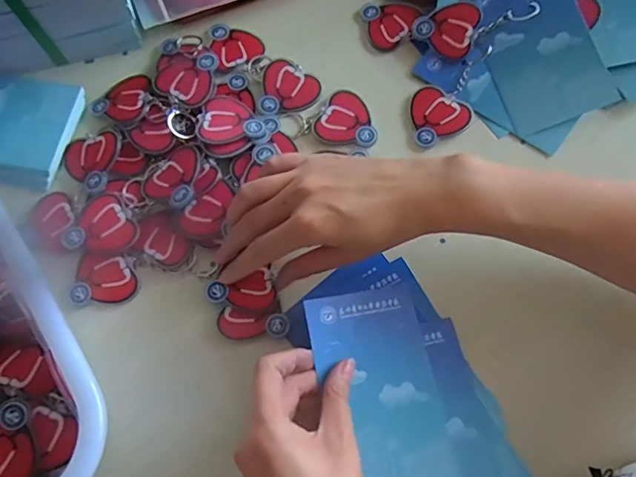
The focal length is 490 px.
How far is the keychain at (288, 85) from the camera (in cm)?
41.9
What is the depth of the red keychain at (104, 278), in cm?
36.8
